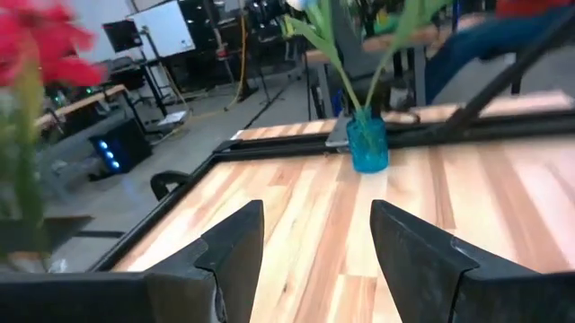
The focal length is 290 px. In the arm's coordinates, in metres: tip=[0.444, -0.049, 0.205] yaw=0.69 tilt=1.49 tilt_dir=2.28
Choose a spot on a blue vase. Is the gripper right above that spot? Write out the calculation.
Blue vase: at (366, 135)
Where the gripper would land: below the picture
Error right in the picture: about 0.089 m
Error up in the picture: about 0.373 m
Picture right, in the arm's axes = (cos(yaw), sin(yaw)) = (cos(0.69), sin(0.69)) = (0.771, 0.637)
Picture up, in the arm's axes = (-sin(yaw), cos(yaw)) = (-0.637, 0.771)
Move = error right * picture right + error up * picture up = 0.089 * (0.771, 0.637) + 0.373 * (-0.637, 0.771) = (-0.169, 0.344) m
Target = tip + move = (0.444, -0.049) + (-0.169, 0.344) = (0.275, 0.295) m
Distance to move = sqrt((-0.169)^2 + 0.344^2) = 0.383 m
Lined up (within 0.02 m)? 0.383 >= 0.02, so no
